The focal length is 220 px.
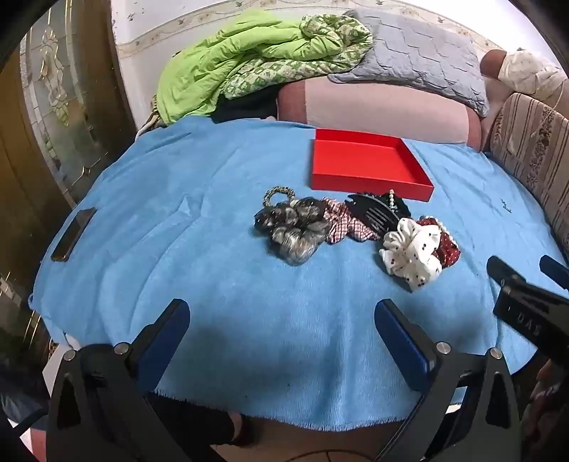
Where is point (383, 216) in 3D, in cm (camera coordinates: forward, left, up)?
(27.5, -13.8, 2.8)

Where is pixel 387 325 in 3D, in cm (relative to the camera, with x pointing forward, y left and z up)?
(8.9, -5.0, -4.2)

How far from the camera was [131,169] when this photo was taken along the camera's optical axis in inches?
18.94

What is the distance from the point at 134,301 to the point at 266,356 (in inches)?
7.18

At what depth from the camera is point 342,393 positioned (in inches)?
6.30

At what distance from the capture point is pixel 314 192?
377 mm

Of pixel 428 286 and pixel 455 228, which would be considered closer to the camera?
pixel 428 286

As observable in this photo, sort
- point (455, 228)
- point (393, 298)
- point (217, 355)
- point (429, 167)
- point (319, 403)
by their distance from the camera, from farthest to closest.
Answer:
1. point (429, 167)
2. point (455, 228)
3. point (393, 298)
4. point (217, 355)
5. point (319, 403)

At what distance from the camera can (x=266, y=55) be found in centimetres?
56.2

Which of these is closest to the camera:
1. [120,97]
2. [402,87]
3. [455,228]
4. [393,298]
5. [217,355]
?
[217,355]

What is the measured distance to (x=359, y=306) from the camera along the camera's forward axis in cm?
22.1

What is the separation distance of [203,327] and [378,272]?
21.5 cm

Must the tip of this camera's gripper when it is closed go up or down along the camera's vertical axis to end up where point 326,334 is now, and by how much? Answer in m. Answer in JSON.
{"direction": "down", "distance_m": 0.064}

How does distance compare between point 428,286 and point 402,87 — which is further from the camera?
point 402,87

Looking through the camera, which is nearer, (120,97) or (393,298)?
(393,298)

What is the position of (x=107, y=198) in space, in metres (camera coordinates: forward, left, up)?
(0.408, 0.434, 0.097)

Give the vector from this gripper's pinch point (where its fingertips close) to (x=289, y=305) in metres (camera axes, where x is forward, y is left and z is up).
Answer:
(0.098, -0.008, -0.039)

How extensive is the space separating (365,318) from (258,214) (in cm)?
17.9

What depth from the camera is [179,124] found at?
24.76 inches

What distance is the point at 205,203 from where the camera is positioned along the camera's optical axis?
0.362m

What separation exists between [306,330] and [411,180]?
0.386 meters

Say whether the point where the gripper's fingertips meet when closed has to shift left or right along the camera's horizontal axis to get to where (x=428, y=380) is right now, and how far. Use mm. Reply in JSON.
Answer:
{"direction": "right", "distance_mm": 50}

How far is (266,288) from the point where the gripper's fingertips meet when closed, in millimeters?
119

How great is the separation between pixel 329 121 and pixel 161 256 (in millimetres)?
630

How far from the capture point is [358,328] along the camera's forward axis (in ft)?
0.666

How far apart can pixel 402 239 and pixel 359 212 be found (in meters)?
0.076

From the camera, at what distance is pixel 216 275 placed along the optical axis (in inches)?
10.18
